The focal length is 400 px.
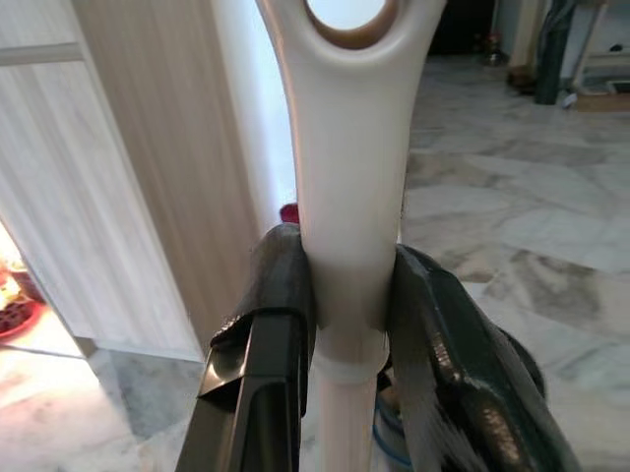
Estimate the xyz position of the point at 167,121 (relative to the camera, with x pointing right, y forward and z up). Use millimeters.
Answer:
(-312, 828, 232)

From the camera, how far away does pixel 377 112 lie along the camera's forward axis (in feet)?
0.22

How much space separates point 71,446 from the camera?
0.93 m

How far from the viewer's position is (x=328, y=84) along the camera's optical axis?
0.210 ft

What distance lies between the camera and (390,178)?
2.96 inches

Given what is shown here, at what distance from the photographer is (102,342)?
114.8 cm

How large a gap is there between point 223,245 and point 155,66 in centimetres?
47.3

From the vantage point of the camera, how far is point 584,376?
0.96m

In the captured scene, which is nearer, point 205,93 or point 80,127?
point 80,127

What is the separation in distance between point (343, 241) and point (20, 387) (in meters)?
1.36

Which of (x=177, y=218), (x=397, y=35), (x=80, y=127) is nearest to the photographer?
(x=397, y=35)

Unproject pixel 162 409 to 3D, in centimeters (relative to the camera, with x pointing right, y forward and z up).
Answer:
(-38.3, 98.4, -43.2)

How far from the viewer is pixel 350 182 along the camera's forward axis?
7.3 cm

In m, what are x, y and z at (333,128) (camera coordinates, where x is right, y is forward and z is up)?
(0.002, 0.068, 0.018)

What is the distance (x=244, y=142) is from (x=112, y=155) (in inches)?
18.81

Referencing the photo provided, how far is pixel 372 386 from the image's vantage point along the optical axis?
113 millimetres

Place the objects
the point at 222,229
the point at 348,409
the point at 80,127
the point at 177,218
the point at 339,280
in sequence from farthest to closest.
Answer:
the point at 222,229, the point at 177,218, the point at 80,127, the point at 348,409, the point at 339,280

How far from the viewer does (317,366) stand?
0.353 ft

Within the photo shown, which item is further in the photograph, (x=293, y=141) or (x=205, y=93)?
(x=205, y=93)

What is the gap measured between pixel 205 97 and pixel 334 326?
969 millimetres

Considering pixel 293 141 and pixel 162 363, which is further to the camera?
pixel 162 363

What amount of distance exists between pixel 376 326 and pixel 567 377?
1.09 m

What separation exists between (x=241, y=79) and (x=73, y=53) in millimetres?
487
